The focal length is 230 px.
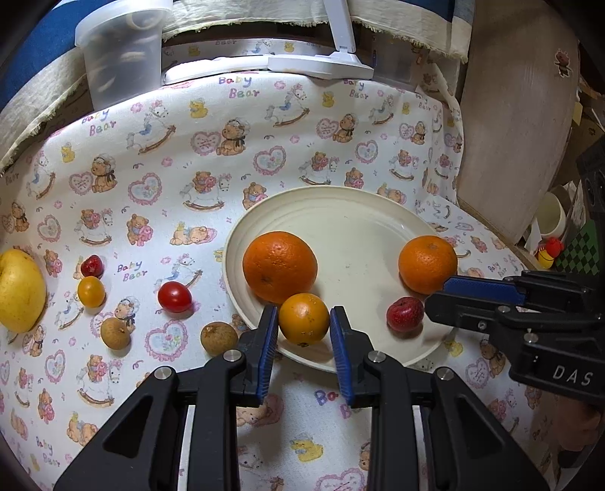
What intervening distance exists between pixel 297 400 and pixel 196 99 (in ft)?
0.787

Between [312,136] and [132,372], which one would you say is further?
[312,136]

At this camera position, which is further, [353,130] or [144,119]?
[353,130]

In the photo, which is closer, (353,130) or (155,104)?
(155,104)

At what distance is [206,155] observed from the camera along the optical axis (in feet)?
0.636

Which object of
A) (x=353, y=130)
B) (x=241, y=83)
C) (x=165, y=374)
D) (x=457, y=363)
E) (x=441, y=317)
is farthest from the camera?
(x=353, y=130)

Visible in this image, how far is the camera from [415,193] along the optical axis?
30.8cm

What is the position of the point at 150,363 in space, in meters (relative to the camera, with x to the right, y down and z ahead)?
(-0.105, 0.078, 0.124)

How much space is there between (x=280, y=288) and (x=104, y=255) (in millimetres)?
200

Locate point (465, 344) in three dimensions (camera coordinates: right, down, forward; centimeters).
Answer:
(13.5, 7.6, 14.5)

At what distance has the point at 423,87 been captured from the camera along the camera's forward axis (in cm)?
29.3

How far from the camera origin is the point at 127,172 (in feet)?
0.530

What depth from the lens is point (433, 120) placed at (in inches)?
11.05

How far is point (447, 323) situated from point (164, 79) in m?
0.309

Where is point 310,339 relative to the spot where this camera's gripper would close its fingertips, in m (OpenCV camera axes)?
(0.005, 0.010, -0.017)

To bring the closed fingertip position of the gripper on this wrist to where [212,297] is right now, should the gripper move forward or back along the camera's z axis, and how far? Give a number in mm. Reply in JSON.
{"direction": "forward", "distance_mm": 39}

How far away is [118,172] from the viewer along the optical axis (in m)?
0.155

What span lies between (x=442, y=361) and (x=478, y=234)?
233 mm

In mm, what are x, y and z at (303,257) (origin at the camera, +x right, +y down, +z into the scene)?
(2, 3, 144)

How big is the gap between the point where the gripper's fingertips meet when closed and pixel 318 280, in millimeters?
55

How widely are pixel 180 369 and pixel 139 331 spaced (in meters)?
0.049

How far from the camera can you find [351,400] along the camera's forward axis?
0.219 ft

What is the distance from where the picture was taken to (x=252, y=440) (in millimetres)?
99

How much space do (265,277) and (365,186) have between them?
0.218m

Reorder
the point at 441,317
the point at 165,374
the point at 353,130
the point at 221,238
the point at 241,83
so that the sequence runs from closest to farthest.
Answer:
the point at 165,374 → the point at 441,317 → the point at 241,83 → the point at 221,238 → the point at 353,130

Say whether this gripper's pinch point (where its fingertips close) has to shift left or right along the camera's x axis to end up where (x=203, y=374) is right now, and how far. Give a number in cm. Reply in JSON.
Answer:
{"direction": "left", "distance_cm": 3.3}

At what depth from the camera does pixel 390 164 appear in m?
0.289
